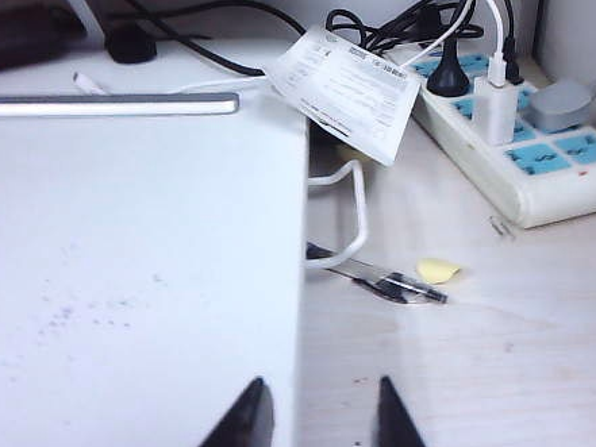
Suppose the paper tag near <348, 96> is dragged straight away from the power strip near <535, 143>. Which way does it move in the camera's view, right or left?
left
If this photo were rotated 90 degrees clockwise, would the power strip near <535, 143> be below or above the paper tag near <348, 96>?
below
